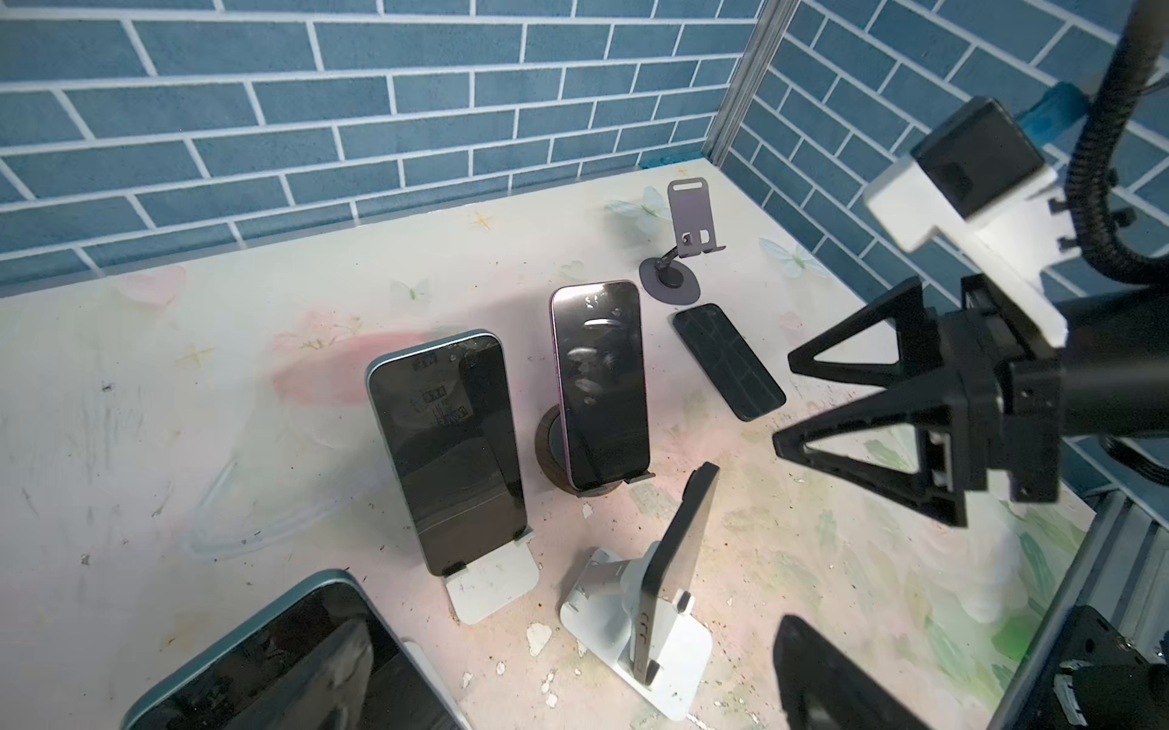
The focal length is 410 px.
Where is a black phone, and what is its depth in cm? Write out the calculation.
Position in the image: (749, 389)
Edges: (691, 309), (766, 413)
Apparent size = √((766 − 691)² + (413 − 309)²) = 128 px
Physical size ≈ 14.4 cm
Depth = focal length × physical size / apparent size = 410 × 14.4 / 128 = 46.1 cm
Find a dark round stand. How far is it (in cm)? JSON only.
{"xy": [550, 437], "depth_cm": 37.3}
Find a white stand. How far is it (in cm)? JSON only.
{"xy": [501, 576], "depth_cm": 30.7}
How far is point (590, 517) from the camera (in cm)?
35.1
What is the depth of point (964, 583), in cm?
40.1
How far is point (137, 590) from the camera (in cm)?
26.6
